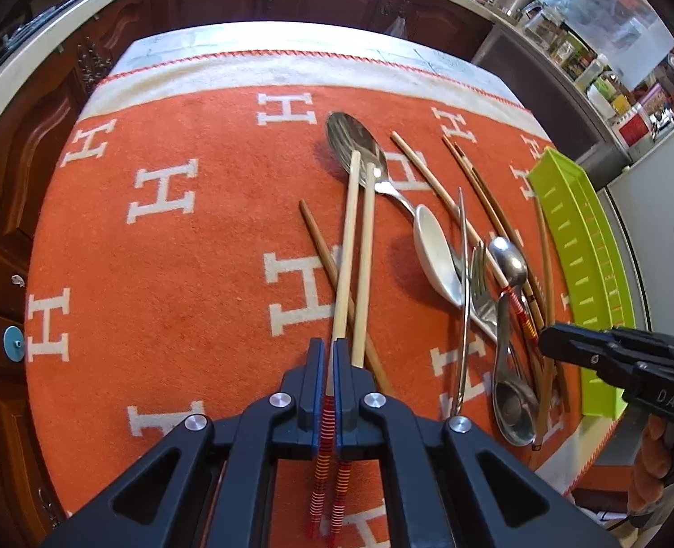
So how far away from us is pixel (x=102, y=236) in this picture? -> Close to 12.4 cm.
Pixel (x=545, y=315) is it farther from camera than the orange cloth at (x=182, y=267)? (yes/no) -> yes
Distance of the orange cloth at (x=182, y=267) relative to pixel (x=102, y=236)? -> About 6.5 cm apart.
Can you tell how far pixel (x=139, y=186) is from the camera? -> Close to 14.1 cm.
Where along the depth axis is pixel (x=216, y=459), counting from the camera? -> Looks like 6.2 cm.
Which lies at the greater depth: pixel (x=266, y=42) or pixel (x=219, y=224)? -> It would be pixel (x=266, y=42).
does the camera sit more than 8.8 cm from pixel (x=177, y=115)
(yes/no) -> yes
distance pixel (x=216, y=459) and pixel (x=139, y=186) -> Straight line: 16.6 cm.
